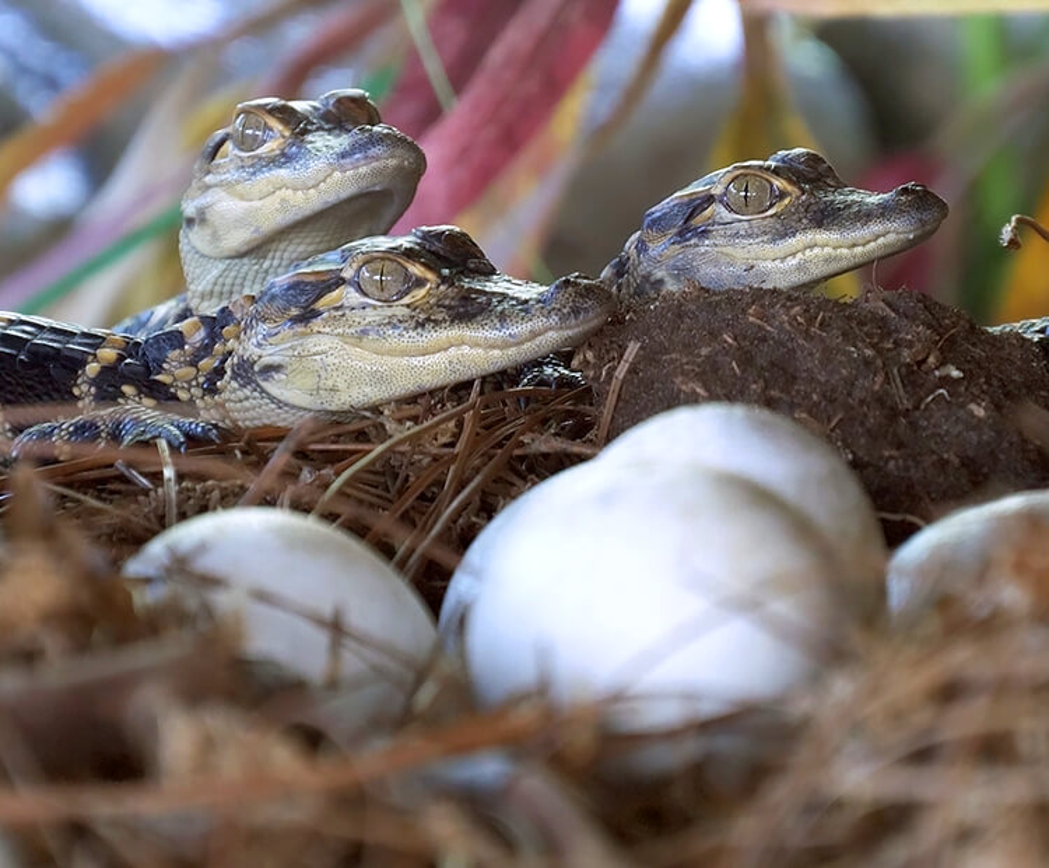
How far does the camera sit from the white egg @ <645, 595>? 214 millimeters.
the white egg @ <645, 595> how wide 44 millimeters.
